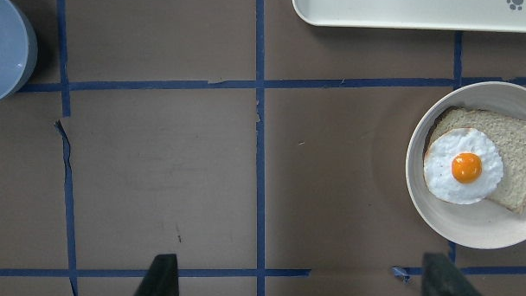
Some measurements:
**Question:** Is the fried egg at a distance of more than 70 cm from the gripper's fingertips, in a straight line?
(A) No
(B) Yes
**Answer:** A

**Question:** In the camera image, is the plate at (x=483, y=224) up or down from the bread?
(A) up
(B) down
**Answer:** B

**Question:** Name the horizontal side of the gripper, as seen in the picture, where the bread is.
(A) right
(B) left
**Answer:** A

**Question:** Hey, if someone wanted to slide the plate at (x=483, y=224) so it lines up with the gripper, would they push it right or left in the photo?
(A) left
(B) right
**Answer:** A

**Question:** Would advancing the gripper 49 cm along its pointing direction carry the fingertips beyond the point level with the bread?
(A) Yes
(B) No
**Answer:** A

